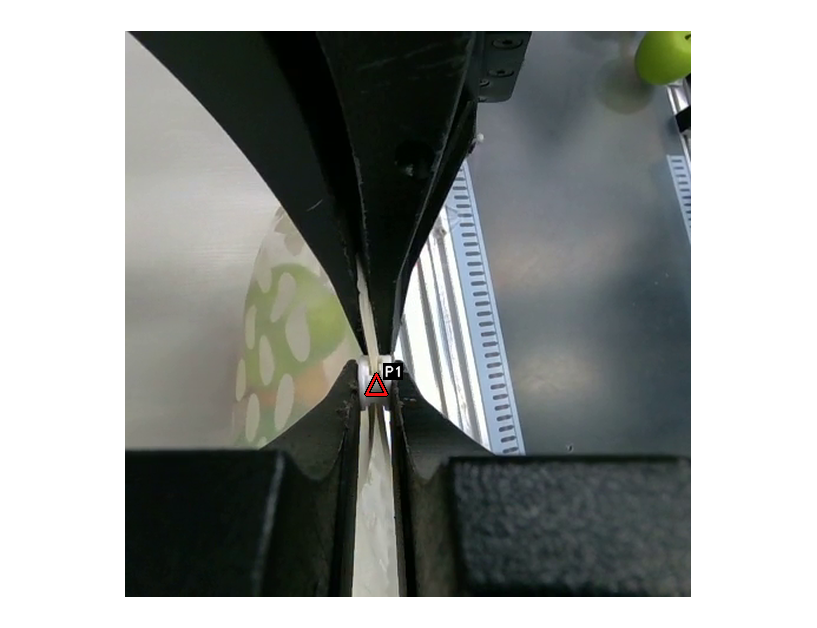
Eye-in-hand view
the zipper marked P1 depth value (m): 0.130
